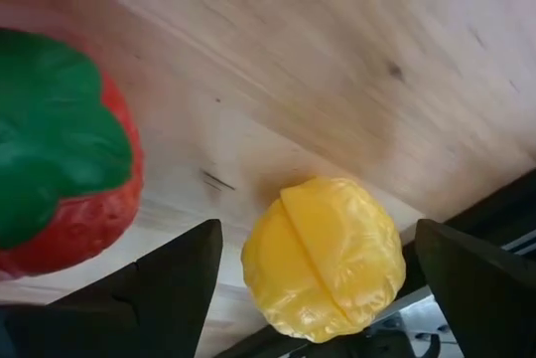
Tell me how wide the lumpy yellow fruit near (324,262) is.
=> around 43 mm
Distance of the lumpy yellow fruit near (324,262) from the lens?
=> around 80 mm
